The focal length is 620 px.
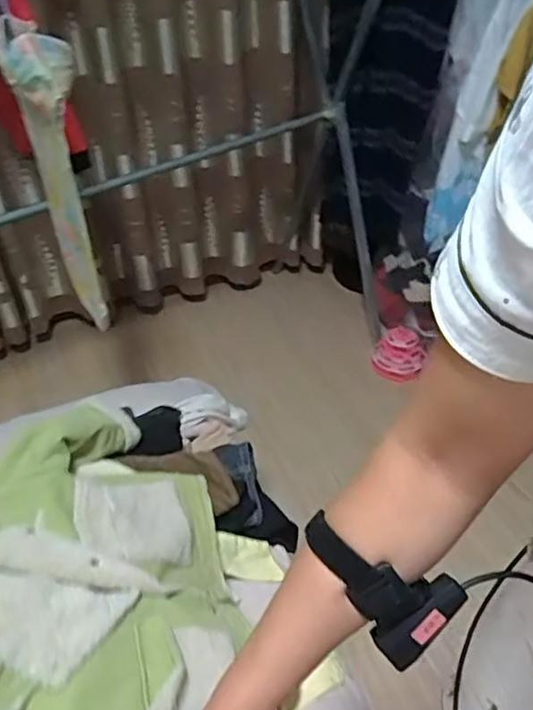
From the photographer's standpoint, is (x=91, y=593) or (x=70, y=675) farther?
(x=91, y=593)

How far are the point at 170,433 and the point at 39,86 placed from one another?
589mm

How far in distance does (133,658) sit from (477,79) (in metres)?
1.297

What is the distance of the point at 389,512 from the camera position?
37.8cm

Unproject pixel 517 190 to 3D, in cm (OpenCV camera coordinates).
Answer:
(9.8, -6.4, 25.7)

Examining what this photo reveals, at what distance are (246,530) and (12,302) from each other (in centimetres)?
139.8

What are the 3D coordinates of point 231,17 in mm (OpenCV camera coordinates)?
(-113, -1050, 2053)

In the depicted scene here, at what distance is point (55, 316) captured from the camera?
2220 mm

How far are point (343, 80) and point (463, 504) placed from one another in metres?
1.737

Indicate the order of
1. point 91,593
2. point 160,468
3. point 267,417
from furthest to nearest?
point 267,417 → point 160,468 → point 91,593

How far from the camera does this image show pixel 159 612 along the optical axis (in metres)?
0.691

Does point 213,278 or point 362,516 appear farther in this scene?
point 213,278

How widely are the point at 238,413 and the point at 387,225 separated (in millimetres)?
1113

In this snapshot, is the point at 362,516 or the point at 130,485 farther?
the point at 130,485

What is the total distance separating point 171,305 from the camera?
7.928ft

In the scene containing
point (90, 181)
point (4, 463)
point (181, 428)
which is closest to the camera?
point (4, 463)

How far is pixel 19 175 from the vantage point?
6.038ft

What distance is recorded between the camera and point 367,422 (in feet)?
7.907

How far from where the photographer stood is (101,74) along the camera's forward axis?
1910 millimetres

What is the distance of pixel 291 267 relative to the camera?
2.552 m

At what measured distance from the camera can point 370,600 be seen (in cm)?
37.9

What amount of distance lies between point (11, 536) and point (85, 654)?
173 millimetres

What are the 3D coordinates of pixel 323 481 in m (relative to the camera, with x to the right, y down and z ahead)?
(0.203, 0.456, 2.189)
